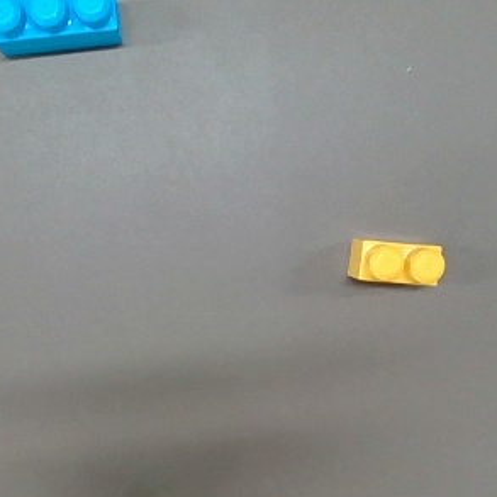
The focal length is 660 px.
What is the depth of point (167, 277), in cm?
54.6
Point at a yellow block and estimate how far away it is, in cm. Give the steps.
Location: (382, 262)
Edges: (349, 259), (445, 267)
Size in the image = sqrt((445 - 349)^2 + (267 - 259)^2) = 96 px
Actual size ≈ 7.3 cm
Depth = focal length * actual size / size in the image = 660 * 7.3 / 96 = 50.2 cm
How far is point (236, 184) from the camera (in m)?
0.532
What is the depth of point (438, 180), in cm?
53.3
